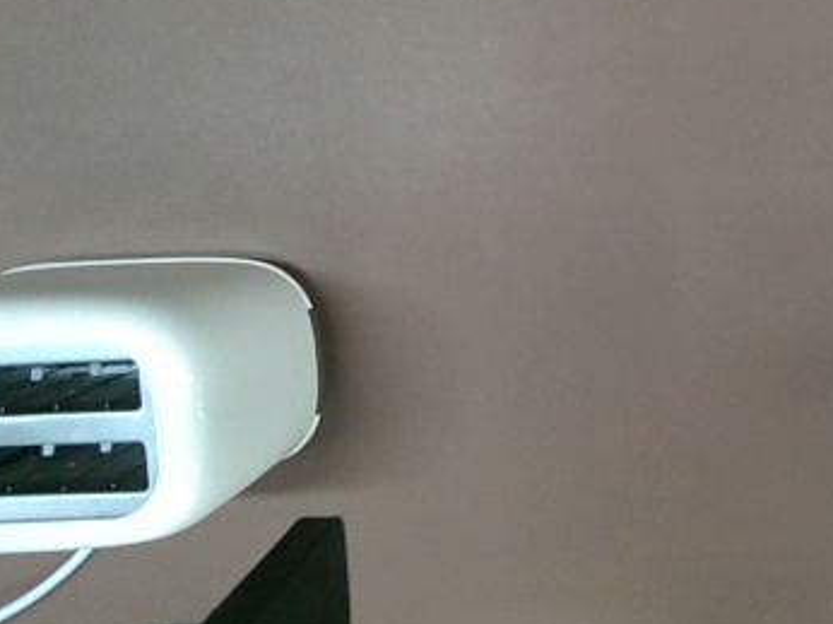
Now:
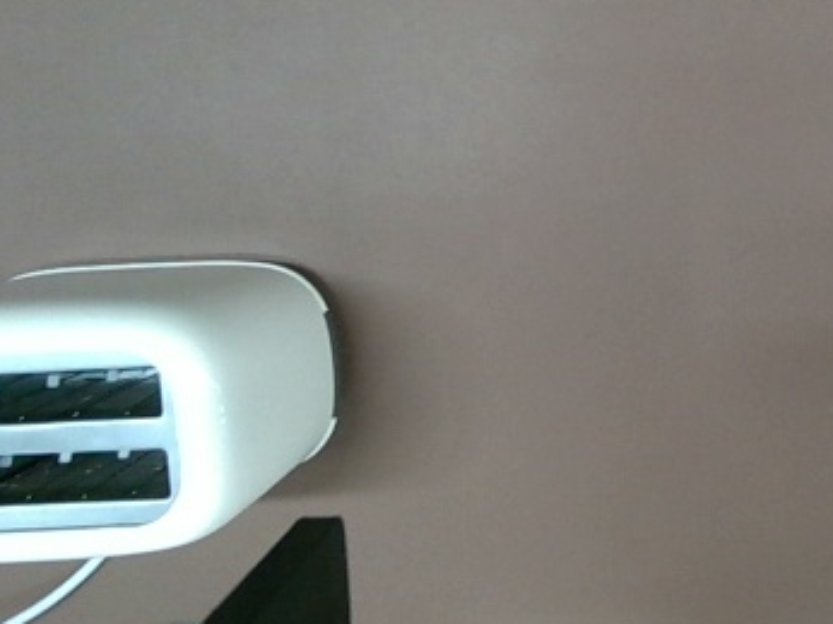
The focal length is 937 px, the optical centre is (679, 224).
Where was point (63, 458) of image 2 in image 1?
[46, 451]
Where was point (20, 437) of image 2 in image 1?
[3, 429]
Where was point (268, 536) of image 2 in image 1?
[262, 534]
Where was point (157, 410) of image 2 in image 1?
[136, 403]
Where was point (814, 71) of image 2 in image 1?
[798, 71]
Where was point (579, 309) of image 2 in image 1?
[562, 308]
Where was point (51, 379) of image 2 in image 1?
[35, 372]
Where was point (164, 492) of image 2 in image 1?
[143, 485]
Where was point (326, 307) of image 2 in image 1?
[310, 303]
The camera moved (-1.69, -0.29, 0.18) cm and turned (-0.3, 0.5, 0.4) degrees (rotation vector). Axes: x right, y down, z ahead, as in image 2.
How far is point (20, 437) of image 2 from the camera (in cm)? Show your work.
Same point in image 1: (3, 429)
Lens distortion: too large to triangulate
Estimated depth ≈ 47.2 cm
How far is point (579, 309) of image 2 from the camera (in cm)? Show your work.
Same point in image 1: (562, 308)
Lens distortion: small
Corrected for the turn = (562, 308) rotated by (0.3, -0.5, -0.4) degrees = (554, 304)
Parallax in x = 554 - 579 = -25 px
Pixels from centre = 554 - 679 = -125 px
Depth = (focal length · move right - pixels from centre · move ahead) / parallax = (937 · (-1.69) - (-125) · 0.18) / (-25) = (-1583.53 - (-22.5)) / (-25) = -1561.03 / (-25) = 62.4 cm
